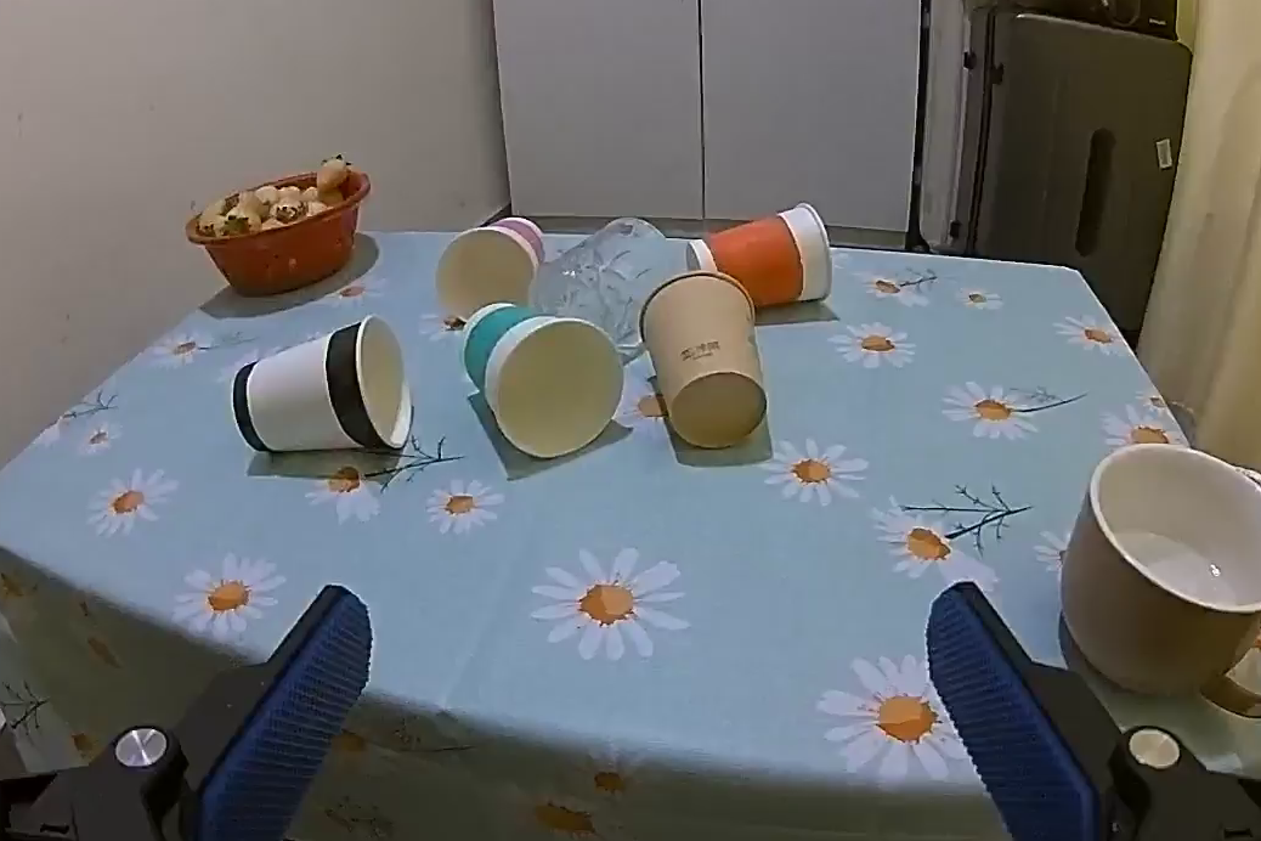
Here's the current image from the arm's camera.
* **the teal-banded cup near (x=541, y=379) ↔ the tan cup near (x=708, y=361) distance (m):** 0.086
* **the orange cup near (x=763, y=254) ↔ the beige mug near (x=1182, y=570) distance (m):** 0.338
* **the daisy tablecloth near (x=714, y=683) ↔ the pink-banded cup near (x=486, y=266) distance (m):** 0.347
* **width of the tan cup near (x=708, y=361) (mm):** 58
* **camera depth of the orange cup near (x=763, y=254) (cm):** 50.5
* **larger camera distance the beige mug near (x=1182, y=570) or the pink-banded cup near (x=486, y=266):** pink-banded cup
